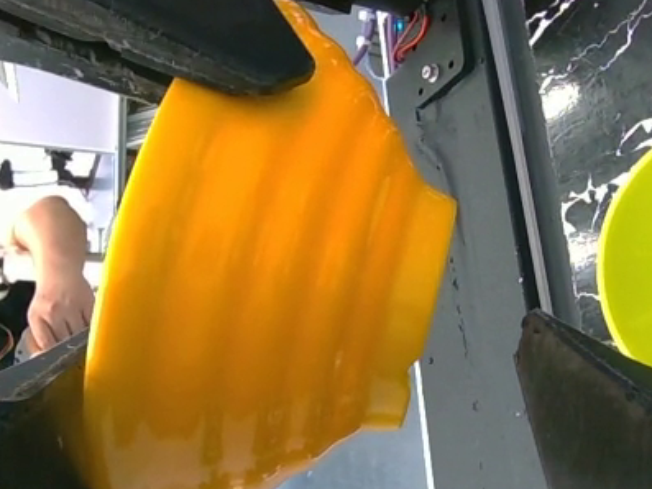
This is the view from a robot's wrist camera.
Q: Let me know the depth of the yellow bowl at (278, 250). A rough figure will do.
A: approximately 10 cm
